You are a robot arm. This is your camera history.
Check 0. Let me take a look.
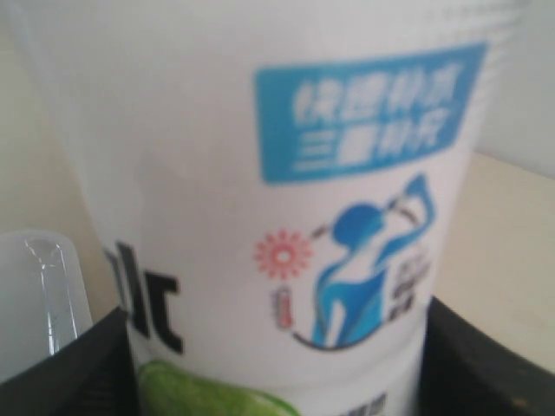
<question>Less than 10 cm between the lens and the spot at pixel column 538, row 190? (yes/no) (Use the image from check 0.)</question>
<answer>No.</answer>
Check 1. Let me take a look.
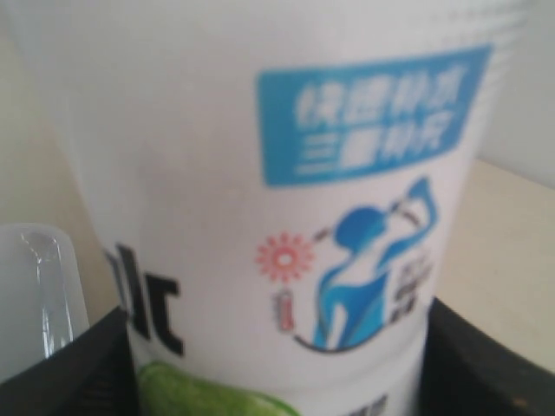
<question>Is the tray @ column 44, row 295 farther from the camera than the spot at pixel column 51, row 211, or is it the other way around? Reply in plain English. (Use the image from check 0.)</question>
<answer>The spot at pixel column 51, row 211 is the farther one.</answer>
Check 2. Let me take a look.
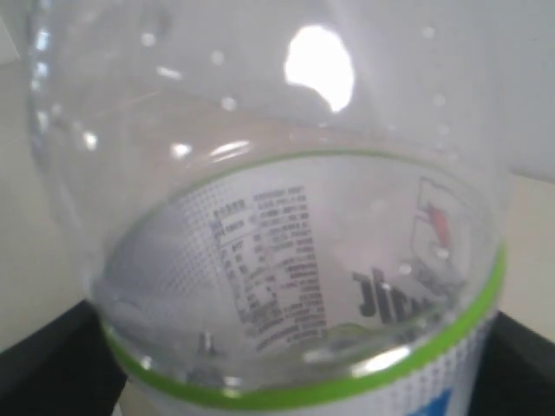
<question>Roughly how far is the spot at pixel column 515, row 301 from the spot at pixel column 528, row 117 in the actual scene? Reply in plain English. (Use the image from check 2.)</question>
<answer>roughly 13.9 cm</answer>
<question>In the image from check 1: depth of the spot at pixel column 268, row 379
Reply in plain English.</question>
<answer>Roughly 6.2 cm from the viewpoint.</answer>
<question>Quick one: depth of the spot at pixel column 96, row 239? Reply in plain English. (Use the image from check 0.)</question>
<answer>It's about 23.1 cm away.</answer>
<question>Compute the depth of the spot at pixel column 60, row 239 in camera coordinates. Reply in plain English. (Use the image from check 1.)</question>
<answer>Close to 21.7 cm.</answer>
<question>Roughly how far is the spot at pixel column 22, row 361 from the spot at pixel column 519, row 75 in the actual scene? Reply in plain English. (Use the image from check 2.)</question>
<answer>Best guess: 31.9 cm.</answer>
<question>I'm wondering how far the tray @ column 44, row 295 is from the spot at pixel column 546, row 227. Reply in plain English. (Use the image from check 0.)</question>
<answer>27.5 cm or so.</answer>
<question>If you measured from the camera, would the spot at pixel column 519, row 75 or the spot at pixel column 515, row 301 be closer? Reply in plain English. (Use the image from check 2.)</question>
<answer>The spot at pixel column 515, row 301, I think.</answer>
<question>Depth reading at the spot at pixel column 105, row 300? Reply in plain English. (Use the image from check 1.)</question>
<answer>It's roughly 18.7 cm from the lens.</answer>
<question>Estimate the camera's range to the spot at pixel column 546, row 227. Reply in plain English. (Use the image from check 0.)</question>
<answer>Maybe 25.8 cm.</answer>
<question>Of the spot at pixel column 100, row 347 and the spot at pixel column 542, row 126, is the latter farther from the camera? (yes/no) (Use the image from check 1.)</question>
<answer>Yes.</answer>
